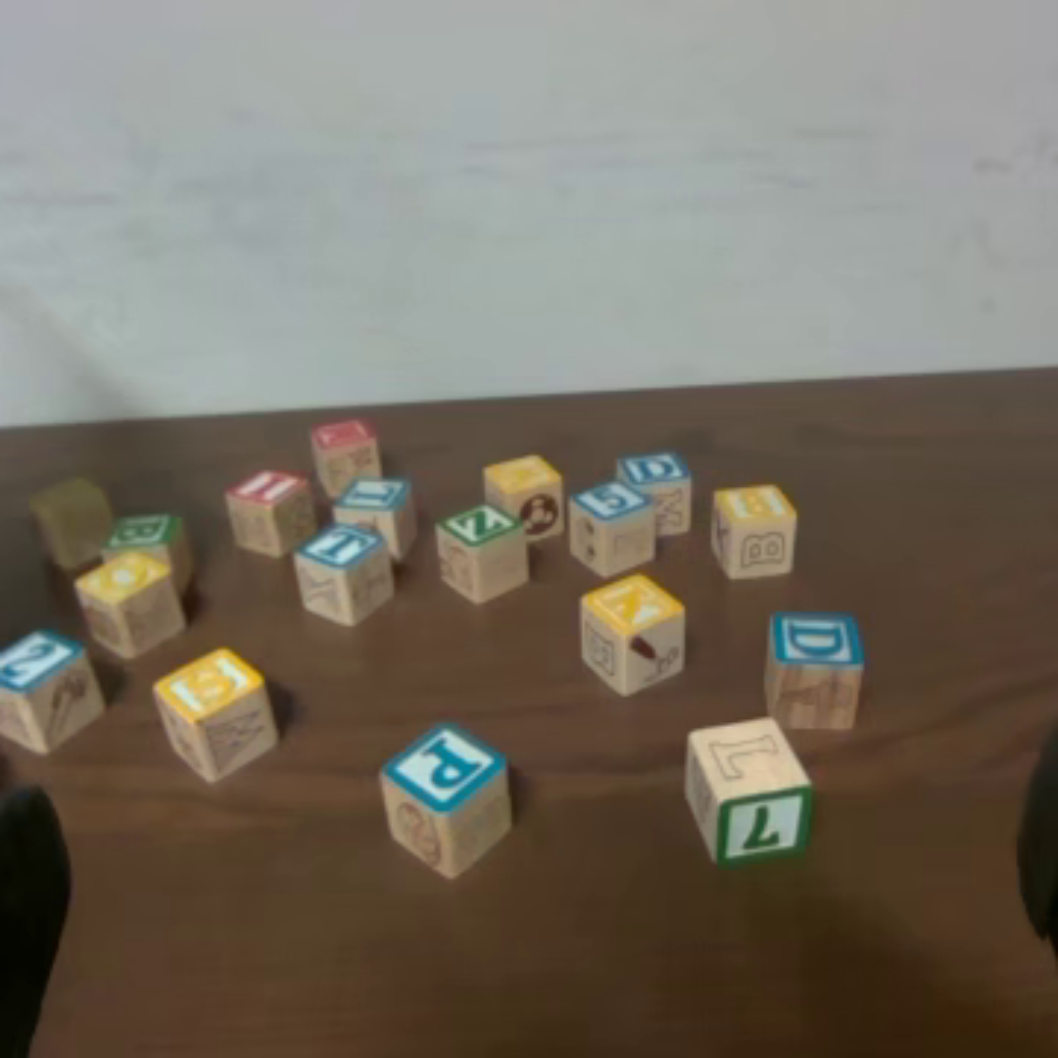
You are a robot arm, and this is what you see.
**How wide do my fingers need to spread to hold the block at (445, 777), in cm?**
4.2 centimetres

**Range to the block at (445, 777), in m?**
0.295 metres

